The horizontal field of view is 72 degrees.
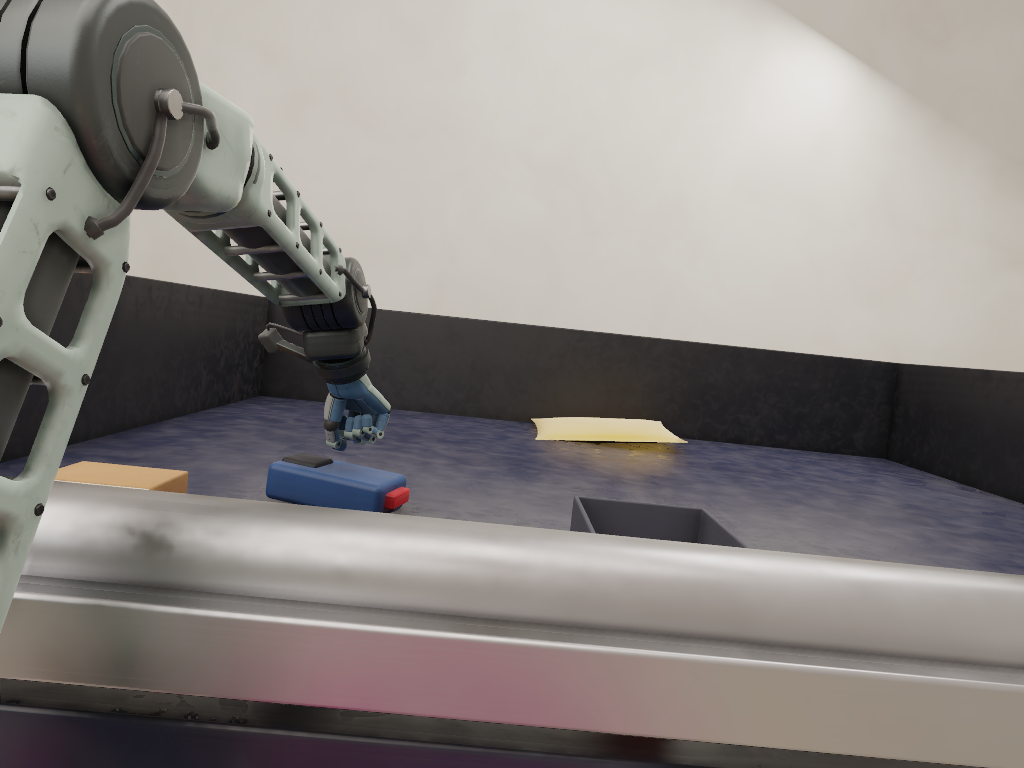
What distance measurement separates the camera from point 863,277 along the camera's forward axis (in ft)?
9.283

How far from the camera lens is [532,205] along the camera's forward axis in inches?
109.77

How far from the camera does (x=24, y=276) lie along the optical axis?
307mm

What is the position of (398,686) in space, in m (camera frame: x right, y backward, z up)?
(-0.062, -0.390, -0.166)

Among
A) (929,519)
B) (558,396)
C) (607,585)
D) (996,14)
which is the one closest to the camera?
(607,585)

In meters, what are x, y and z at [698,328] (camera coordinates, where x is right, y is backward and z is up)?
(0.744, -2.833, 0.221)

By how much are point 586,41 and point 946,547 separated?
2.357 metres

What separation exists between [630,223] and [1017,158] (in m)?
1.552

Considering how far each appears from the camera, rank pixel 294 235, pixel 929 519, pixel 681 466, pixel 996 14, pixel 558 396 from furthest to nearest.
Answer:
pixel 996 14, pixel 558 396, pixel 681 466, pixel 929 519, pixel 294 235

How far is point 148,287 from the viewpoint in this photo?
1.273m

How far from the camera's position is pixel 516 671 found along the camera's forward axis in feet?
1.282

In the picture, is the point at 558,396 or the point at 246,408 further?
the point at 558,396

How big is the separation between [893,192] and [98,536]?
3.085 m

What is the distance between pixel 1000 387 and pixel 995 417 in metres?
0.067

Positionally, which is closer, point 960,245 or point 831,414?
point 831,414

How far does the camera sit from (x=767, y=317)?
283.4 cm

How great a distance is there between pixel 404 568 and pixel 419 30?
2762 mm

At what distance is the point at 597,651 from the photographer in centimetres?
39.1

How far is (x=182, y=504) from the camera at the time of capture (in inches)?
16.93

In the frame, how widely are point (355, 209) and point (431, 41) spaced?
707 millimetres

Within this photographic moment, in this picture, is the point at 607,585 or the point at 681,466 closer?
the point at 607,585

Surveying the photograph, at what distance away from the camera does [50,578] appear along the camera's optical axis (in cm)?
40.7

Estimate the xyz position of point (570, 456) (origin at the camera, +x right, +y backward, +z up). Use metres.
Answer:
(0.121, -1.464, -0.149)
